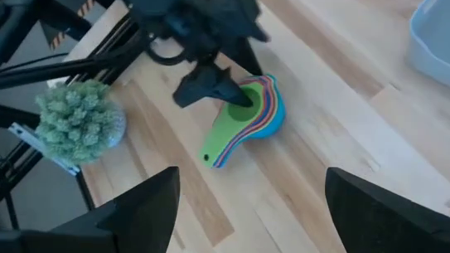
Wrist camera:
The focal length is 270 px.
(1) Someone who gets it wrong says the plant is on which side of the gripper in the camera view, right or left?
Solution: right
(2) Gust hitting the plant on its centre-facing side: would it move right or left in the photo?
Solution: left
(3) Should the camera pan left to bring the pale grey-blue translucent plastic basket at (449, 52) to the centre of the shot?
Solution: no
